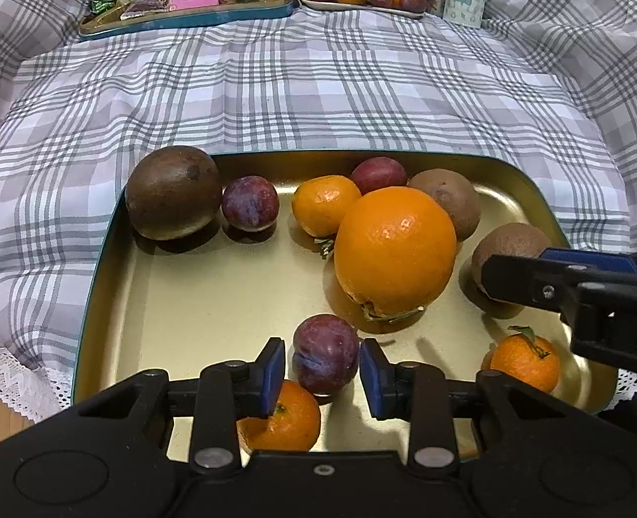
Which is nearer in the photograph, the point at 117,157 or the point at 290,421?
the point at 290,421

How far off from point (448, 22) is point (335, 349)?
554 mm

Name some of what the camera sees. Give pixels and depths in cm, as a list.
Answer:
- plum [326,353]: 16.7 cm

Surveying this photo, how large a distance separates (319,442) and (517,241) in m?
0.166

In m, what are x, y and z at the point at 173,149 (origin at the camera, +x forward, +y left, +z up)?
(0.217, 0.092, 0.069)

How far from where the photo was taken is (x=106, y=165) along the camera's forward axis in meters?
0.251

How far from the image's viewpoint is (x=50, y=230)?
0.767 feet

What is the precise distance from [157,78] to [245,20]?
0.535 feet

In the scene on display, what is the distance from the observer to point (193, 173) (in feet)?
0.697

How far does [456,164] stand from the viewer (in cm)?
27.4

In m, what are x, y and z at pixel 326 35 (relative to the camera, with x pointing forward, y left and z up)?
(0.391, -0.008, 0.267)

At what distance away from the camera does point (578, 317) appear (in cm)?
8.2

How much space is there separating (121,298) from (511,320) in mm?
254

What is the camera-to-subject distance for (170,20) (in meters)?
0.382

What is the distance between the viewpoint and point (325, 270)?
0.240m

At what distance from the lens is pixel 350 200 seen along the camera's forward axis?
22.9 centimetres

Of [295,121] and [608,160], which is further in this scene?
[608,160]

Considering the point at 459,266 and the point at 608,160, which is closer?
the point at 459,266
